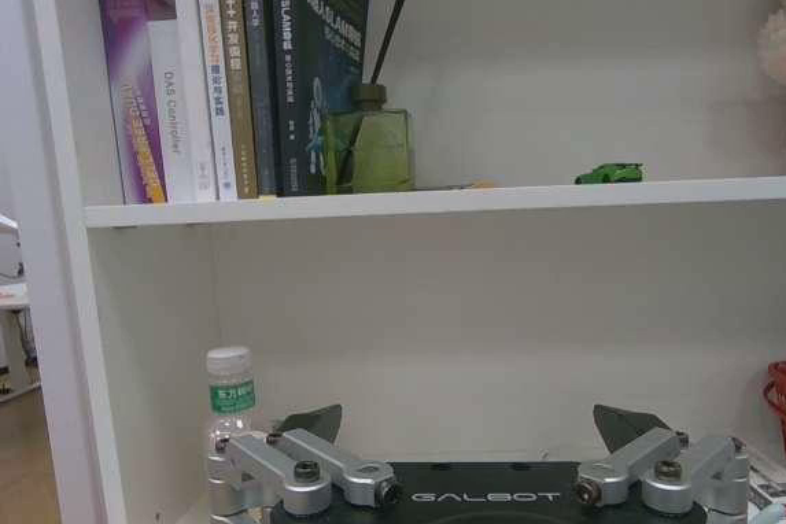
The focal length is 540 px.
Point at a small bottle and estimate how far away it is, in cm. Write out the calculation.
Position in the image: (229, 365)
Opposite edges: (210, 400), (254, 400)
Span in pixels = 254 - 210 = 44 px
Actual span ≈ 4.0 cm
Distance from the camera = focal length × actual span / span in pixels = 540 × 4.0 / 44 = 49.1 cm
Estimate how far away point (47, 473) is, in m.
2.39
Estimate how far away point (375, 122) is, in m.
0.56
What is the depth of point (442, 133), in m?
0.68
